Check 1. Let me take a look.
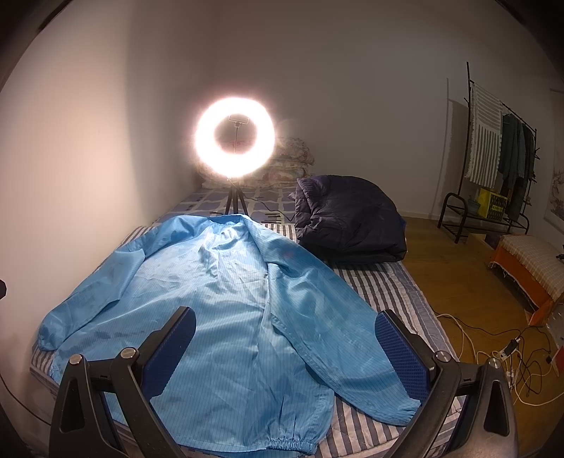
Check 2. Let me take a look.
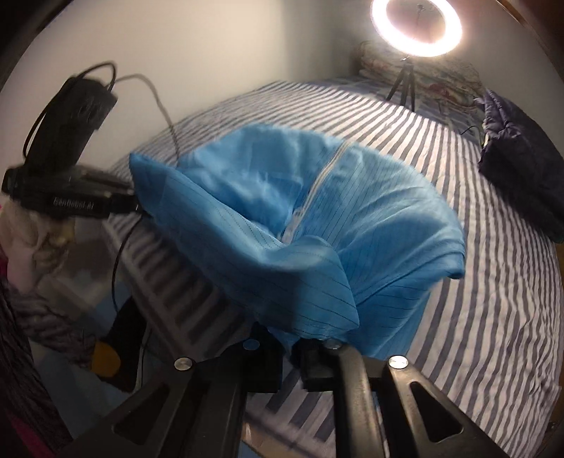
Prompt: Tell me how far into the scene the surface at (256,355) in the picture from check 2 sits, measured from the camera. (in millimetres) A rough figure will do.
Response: ~75 mm

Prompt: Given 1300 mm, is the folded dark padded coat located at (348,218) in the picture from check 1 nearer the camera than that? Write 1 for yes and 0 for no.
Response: 1

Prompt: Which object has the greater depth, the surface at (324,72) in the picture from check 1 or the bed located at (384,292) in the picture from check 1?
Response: the surface at (324,72) in the picture from check 1

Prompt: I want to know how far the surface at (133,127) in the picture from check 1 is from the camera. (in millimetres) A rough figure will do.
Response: ~702 mm

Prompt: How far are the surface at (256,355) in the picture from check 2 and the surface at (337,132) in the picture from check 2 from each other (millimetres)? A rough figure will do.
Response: ~426 mm

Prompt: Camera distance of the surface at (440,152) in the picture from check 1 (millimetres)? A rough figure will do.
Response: ~1532 mm

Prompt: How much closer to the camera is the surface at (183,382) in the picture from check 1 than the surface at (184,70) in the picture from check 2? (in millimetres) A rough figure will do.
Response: 92 mm

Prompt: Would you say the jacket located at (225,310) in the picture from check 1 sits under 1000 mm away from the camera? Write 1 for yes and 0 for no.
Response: 1

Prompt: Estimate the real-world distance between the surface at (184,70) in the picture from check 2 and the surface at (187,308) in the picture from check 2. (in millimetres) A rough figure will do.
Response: ~564 mm

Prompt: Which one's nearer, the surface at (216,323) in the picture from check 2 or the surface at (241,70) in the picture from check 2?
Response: the surface at (216,323) in the picture from check 2

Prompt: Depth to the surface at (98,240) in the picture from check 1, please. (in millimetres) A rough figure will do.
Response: ~578 mm

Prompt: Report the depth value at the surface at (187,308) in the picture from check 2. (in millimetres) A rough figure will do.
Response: ~195 mm

